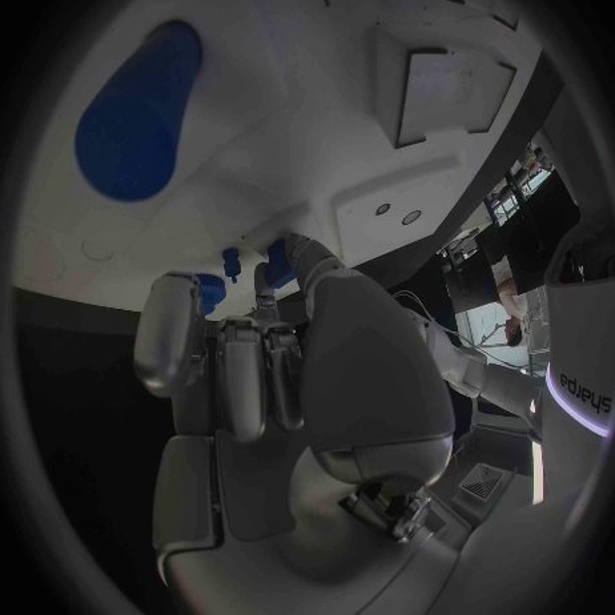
Prompt: If I'm looking through this camera, how far away is the point at column 192, row 217? No need to be exact.
Response: Approx. 9 centimetres.

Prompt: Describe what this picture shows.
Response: A fisheye view shows a grey robotic hand reaching toward small blue parts on a white work surface, with a larger blue object nearby and part of a robot and a room in the background.

Prompt: What's the camera depth reading for the board at column 326, row 132? No need to be exact.
Response: Approx. 7 centimetres.

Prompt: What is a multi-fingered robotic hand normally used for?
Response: It is used for grasping and manipulating objects.

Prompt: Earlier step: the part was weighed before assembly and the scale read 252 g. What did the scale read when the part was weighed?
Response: 252 g

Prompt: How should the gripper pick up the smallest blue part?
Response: Gently, with a precise fingertip pinch.

